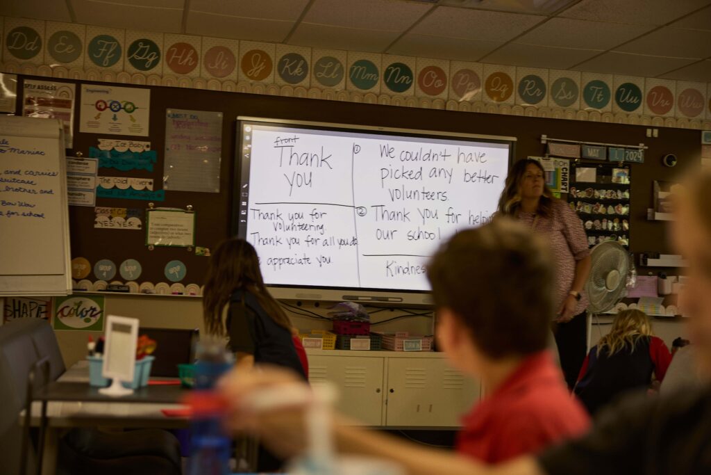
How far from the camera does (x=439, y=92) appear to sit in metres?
5.69

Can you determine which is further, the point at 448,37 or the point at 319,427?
the point at 448,37

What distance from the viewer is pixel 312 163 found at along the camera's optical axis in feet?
17.7

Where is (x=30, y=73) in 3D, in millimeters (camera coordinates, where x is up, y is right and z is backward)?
(1046, -2077, -5109)

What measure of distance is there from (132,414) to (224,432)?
1.76 metres

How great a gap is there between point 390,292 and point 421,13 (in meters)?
1.86

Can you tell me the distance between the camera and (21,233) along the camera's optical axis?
486 centimetres

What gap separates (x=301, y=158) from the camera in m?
5.39

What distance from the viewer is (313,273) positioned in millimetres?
5391

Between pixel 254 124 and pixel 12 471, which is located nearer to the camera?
pixel 12 471

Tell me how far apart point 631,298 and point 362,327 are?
2.09 m

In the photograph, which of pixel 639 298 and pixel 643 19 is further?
pixel 639 298

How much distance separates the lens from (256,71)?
5406 mm

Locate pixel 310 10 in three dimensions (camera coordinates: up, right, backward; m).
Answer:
(1.34, -0.27, -4.72)

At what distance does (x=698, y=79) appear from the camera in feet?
19.9

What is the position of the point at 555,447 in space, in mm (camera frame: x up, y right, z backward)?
(-248, 236, -947)

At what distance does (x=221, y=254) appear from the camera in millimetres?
3254

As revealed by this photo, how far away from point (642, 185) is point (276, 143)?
277 cm

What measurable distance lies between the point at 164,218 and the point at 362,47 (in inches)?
69.5

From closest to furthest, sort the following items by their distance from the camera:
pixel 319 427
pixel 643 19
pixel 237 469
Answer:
pixel 319 427 < pixel 237 469 < pixel 643 19

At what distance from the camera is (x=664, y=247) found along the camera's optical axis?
6.04 metres

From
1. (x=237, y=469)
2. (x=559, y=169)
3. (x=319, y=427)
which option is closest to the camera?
(x=319, y=427)

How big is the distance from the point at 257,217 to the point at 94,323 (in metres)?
1.26
